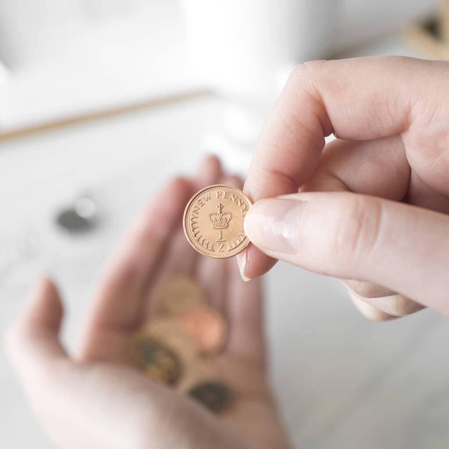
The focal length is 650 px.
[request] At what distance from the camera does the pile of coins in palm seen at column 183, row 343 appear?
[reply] Approximately 240 mm
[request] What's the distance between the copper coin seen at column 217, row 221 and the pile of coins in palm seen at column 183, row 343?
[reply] Approximately 87 mm
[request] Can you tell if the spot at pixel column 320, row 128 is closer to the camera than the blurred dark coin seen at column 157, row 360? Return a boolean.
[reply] True
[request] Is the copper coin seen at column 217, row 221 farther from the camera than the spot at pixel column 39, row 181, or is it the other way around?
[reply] The spot at pixel column 39, row 181
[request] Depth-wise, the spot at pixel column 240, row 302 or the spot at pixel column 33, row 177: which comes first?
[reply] The spot at pixel column 240, row 302
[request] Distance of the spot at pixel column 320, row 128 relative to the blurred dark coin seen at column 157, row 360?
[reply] Approximately 106 mm
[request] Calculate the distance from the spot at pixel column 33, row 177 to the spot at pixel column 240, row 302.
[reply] Approximately 117 mm
